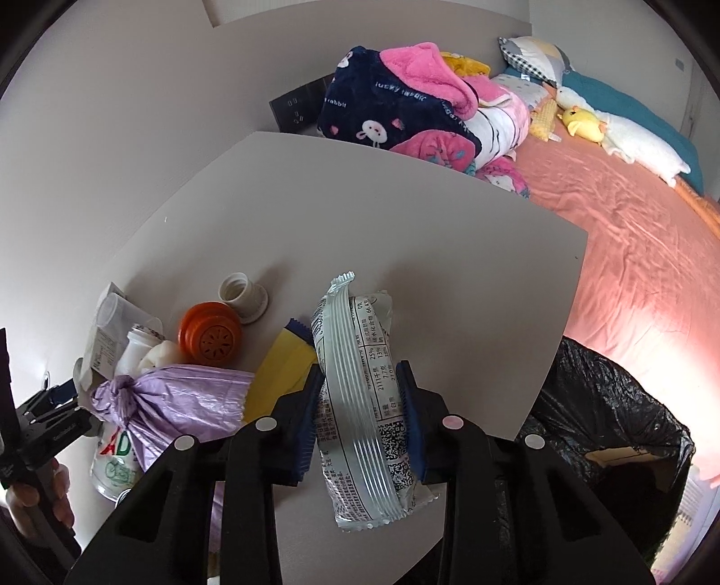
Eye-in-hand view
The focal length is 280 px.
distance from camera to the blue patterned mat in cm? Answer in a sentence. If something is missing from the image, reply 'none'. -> none
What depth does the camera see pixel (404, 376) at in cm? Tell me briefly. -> 10.5cm from the camera.
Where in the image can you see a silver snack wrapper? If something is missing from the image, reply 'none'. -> (360, 396)
